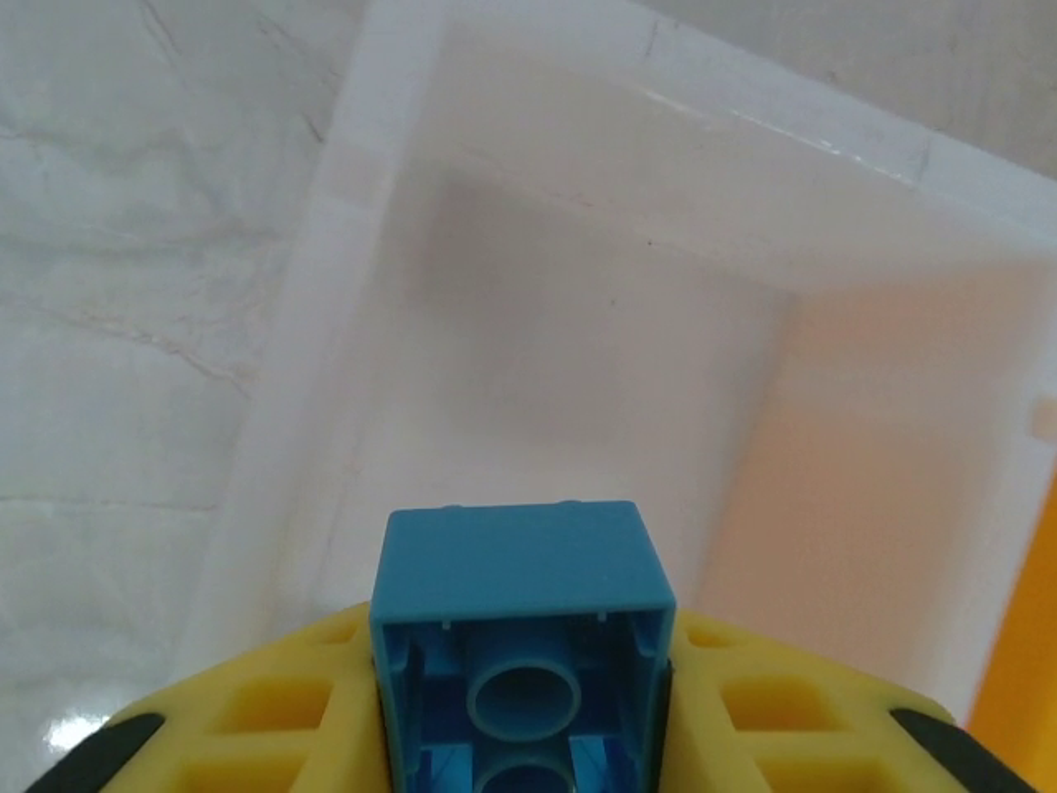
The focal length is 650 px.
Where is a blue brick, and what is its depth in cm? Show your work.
Pixel: (522, 618)
Endpoints: (374, 647), (666, 647)
Apparent size = 666 - 374 = 292 px
True size ≈ 3.1 cm
Depth = focal length * true size / apparent size = 650 * 3.1 / 292 = 6.9 cm
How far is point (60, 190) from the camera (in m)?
0.150
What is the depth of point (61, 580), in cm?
15.7
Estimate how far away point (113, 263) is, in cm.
15.3
